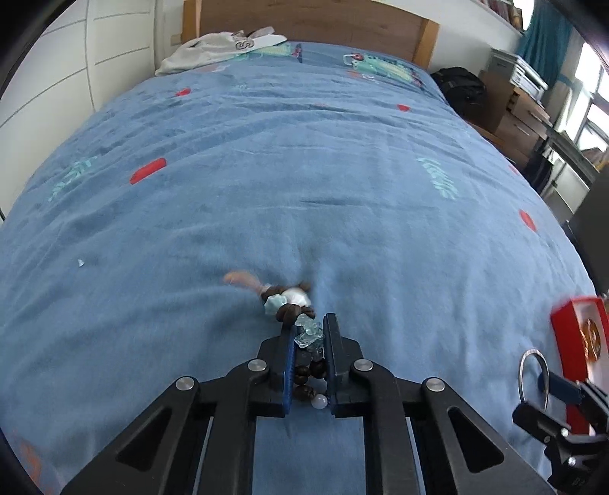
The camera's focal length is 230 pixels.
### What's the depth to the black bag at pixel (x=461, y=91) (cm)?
The depth is 90.1 cm.

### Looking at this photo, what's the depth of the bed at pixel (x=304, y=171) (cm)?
I'd estimate 21.5 cm.

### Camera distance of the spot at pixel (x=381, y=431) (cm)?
Close to 4.3 cm.

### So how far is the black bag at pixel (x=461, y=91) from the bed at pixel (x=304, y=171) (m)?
It's about 1.463 m.

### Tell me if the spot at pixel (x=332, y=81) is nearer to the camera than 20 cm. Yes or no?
no

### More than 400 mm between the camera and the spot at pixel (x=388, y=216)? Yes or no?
no

